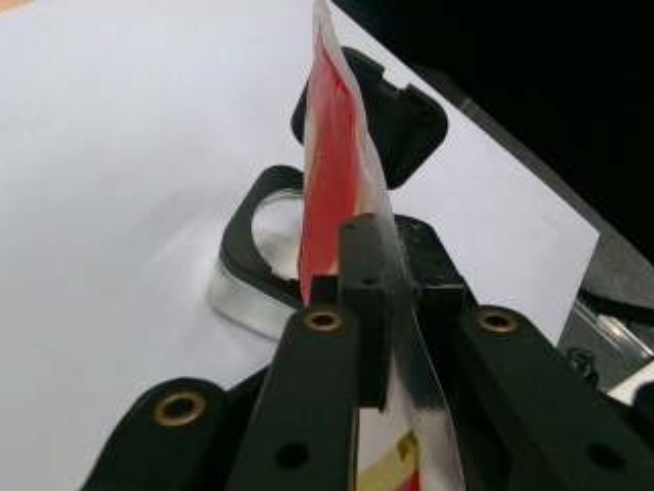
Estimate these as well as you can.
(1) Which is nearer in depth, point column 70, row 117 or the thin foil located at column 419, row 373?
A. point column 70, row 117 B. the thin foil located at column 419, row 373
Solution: B
